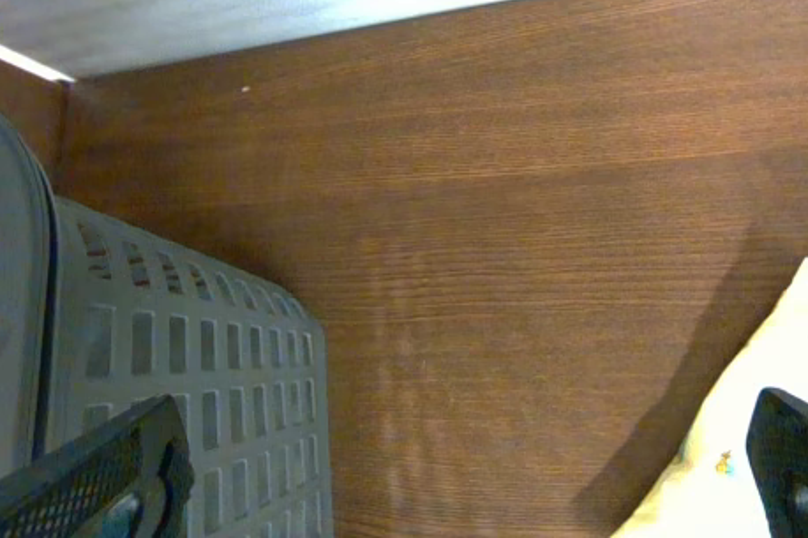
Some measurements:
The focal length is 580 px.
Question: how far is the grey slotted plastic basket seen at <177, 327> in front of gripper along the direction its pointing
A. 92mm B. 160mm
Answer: B

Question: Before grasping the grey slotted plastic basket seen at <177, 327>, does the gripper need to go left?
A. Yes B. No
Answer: A

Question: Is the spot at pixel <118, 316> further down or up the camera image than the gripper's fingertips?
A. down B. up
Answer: B

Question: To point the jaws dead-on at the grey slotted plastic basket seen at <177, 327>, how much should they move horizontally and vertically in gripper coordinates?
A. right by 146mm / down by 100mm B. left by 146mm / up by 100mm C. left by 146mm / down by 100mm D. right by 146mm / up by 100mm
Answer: C

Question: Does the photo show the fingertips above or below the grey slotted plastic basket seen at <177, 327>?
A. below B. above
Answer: A

